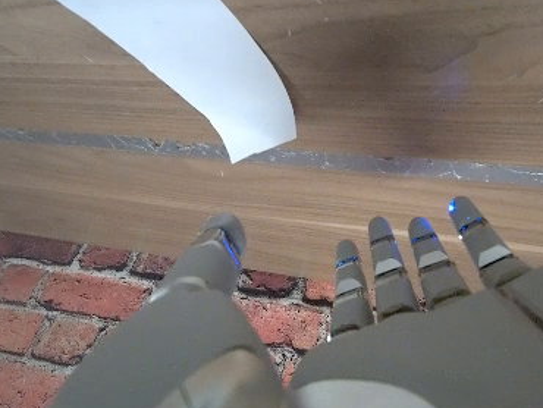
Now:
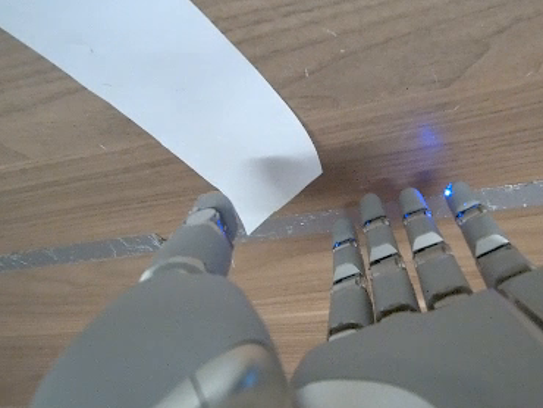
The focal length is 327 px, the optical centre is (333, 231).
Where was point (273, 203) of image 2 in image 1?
[258, 144]
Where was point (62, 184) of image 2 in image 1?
[54, 82]
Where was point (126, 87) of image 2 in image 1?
[105, 10]
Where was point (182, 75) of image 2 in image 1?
[161, 10]
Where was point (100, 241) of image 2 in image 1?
[98, 134]
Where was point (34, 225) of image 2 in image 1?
[33, 110]
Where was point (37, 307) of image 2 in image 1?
[49, 172]
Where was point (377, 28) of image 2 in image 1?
[364, 5]
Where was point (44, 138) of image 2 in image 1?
[28, 40]
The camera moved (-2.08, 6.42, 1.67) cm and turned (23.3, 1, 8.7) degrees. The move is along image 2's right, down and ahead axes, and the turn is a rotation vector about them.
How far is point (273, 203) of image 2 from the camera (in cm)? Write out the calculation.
In image 1: (258, 144)
Lens distortion: small, but non-square pixels can throw off triangulation
Depth ≈ 21.4 cm
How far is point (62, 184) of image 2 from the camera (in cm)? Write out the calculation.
In image 1: (54, 82)
Lens distortion: small, but non-square pixels can throw off triangulation
Depth ≈ 23.4 cm
